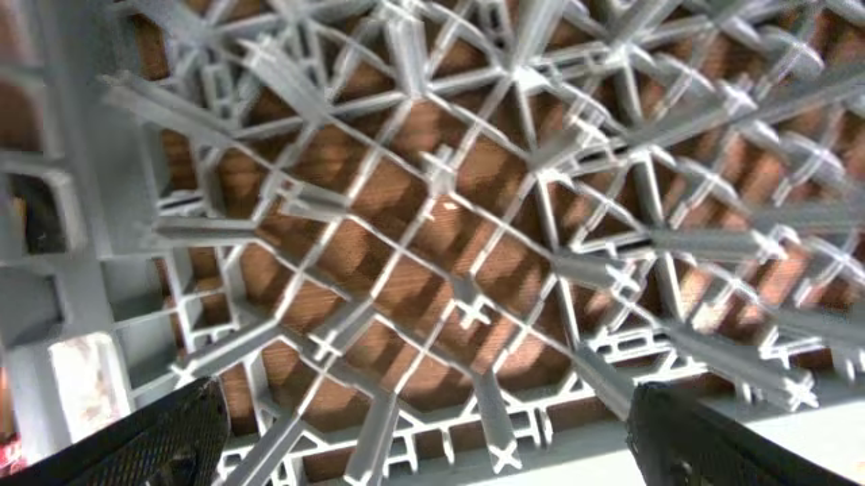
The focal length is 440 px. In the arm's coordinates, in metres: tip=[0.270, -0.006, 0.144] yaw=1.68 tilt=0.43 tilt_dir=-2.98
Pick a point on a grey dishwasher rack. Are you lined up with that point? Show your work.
Grey dishwasher rack: pixel (446, 203)
Going straight down, the gripper lands at: (436, 304)
Offset right in the picture ~ 0.005 m
Offset up in the picture ~ 0.056 m
Picture right, in the arm's axes = (cos(yaw), sin(yaw)) = (cos(1.68), sin(1.68)) = (-0.109, 0.994)
Picture up, in the arm's axes = (-sin(yaw), cos(yaw)) = (-0.994, -0.109)
Move = offset right * picture right + offset up * picture up = 0.005 * (-0.109, 0.994) + 0.056 * (-0.994, -0.109) = (-0.056, -0.001) m
New position = tip + move = (0.270, -0.006) + (-0.056, -0.001) = (0.214, -0.007) m
Distance to move = sqrt((-0.056)**2 + (-0.001)**2) = 0.056 m
Lined up (within 0.02 m)? 0.056 >= 0.02, so no
